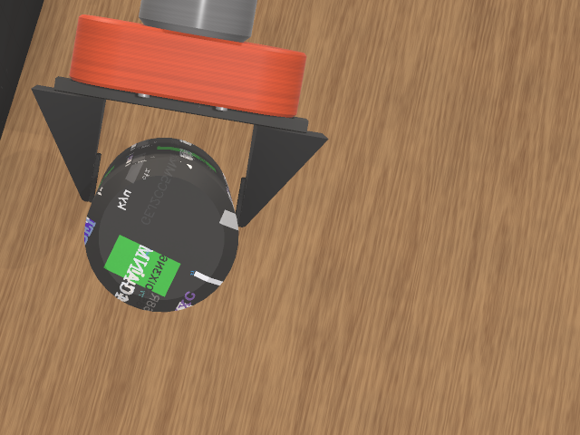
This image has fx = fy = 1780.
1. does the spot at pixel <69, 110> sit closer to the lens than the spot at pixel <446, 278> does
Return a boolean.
true
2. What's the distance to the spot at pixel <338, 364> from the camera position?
1.82 m
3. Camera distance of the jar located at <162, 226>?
0.72 m
